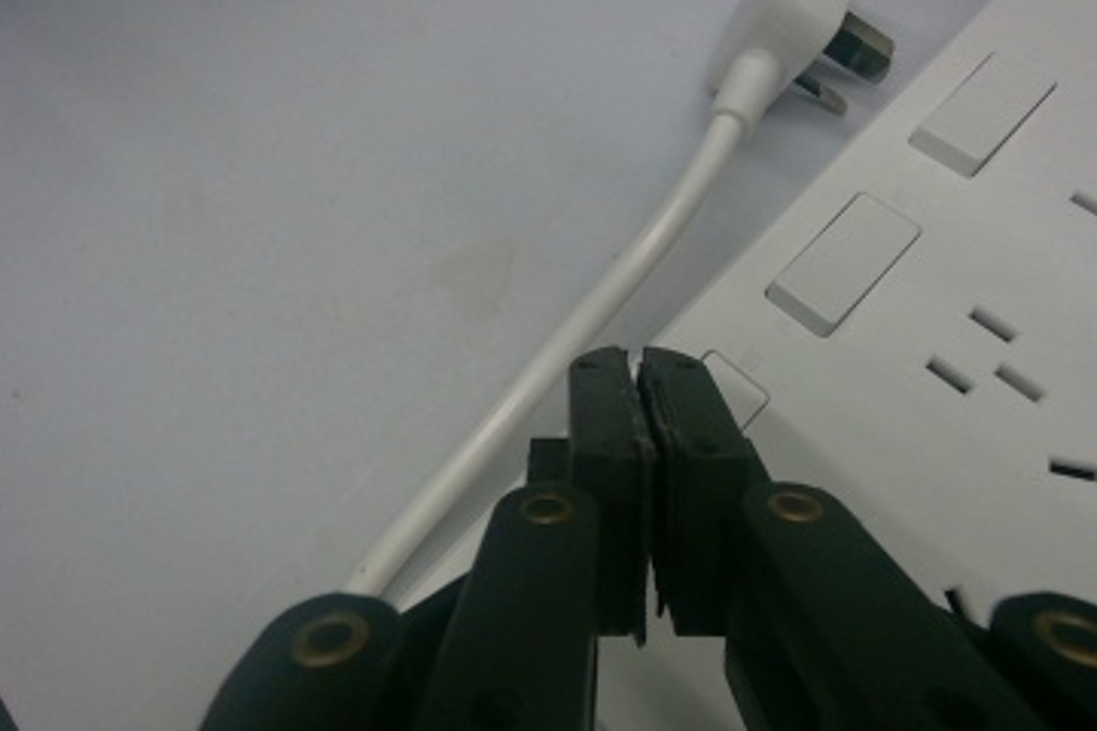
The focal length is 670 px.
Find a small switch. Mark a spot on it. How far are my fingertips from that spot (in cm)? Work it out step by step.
Where the fingertips would meet: at (627, 403), depth ≈ 11.2 cm
Small switch: at (994, 98), depth ≈ 13.1 cm
Forward = object depth − fingertip depth = 13.1 − 11.2 = 1.9 cm
Right of the fingertips ≈ 7.5 cm
Down from the fingertips ≈ -5.9 cm
Distance = √(forward² + right² + down²) = √(1.9² + 7.5² + (-5.9)²) = 9.7 cm
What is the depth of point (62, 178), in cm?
19.1
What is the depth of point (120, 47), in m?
0.207
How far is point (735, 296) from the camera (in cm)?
12.4
